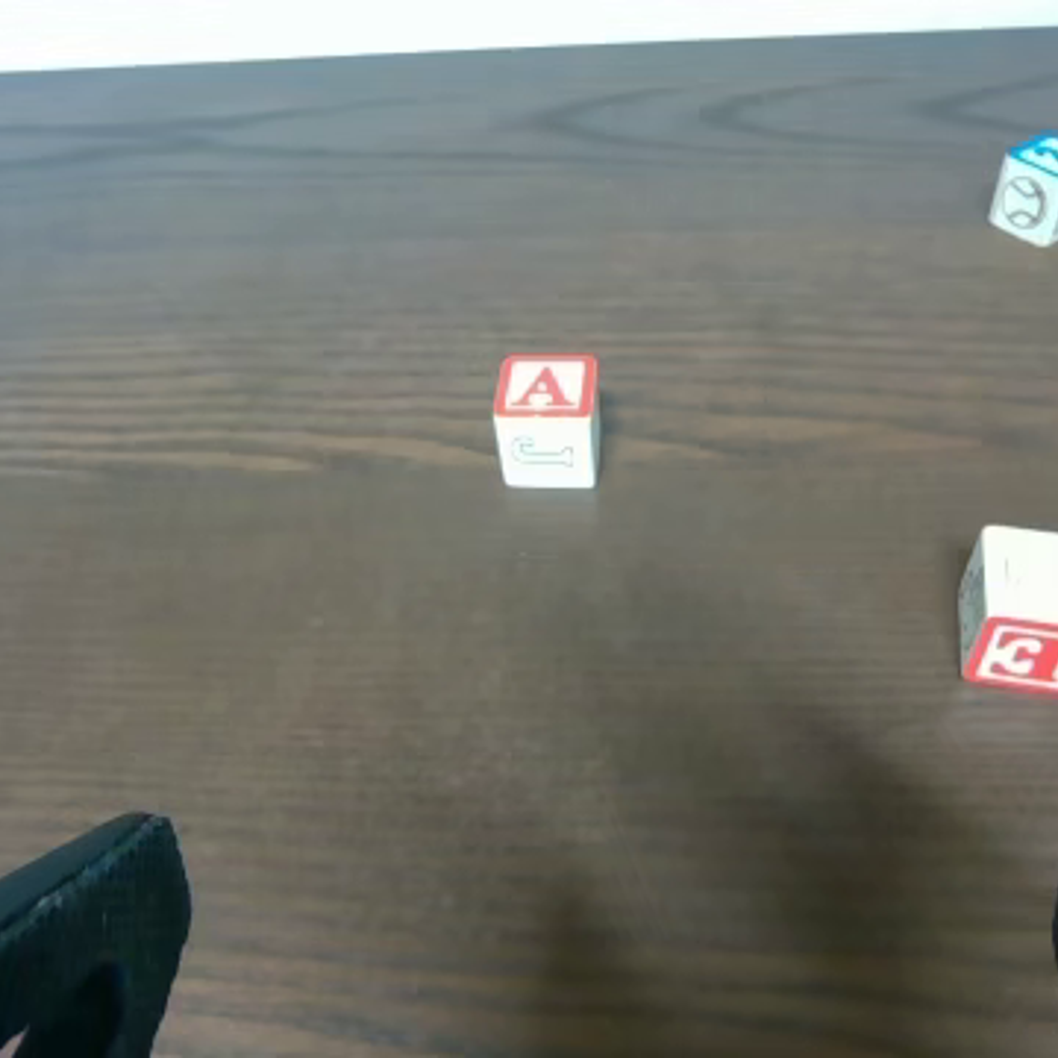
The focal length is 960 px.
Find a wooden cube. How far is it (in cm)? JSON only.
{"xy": [1033, 589], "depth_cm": 23.8}
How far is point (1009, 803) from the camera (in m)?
0.232
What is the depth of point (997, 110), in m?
0.479
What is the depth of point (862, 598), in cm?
27.5
